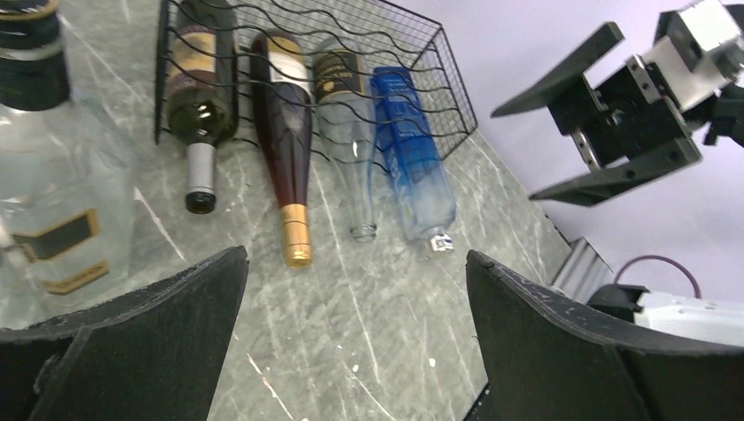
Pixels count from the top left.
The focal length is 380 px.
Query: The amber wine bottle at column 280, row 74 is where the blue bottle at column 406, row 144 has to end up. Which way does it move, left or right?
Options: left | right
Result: left
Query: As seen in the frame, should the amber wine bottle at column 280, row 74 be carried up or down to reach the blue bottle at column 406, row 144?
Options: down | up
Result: down
